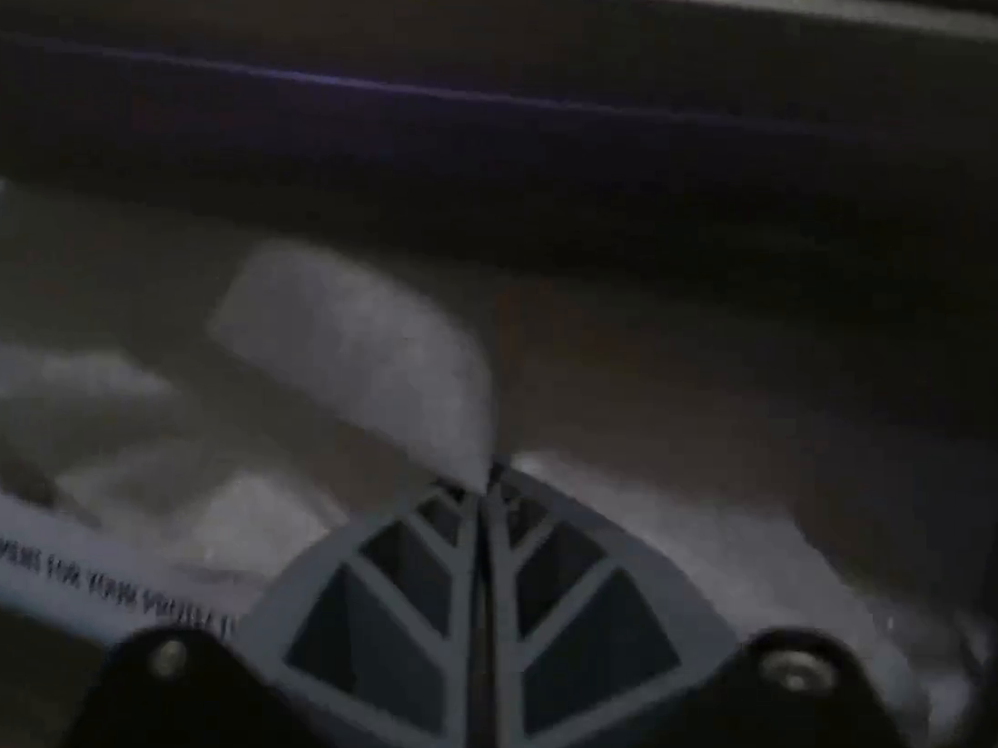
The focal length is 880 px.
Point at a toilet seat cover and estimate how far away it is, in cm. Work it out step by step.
Location: (362, 343)
Edges: (234, 275), (495, 421)
Apparent size = sqrt((495 - 234)^2 + (421 - 275)^2) = 299 px
Real size: about 4.4 cm
Distance = focal length * real size / apparent size = 880 * 4.4 / 299 = 12.9 cm
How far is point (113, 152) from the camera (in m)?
0.110
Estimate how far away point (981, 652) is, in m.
0.122
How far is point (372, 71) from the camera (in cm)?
9.5
